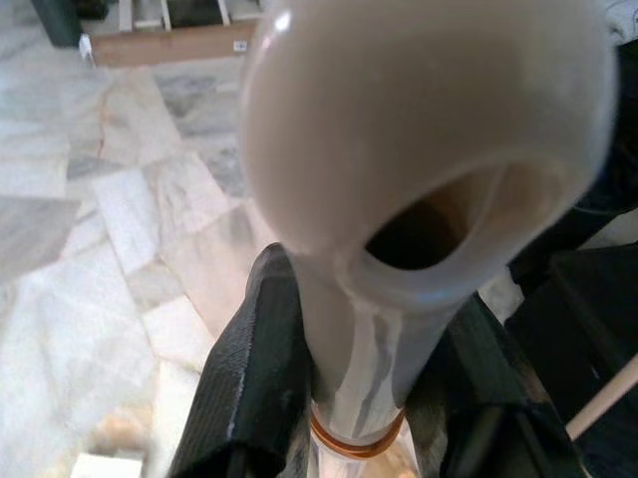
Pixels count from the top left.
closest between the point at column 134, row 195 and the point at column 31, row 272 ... The point at column 31, row 272.
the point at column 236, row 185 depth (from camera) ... 112.7 cm.
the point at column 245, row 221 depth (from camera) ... 105.4 cm.
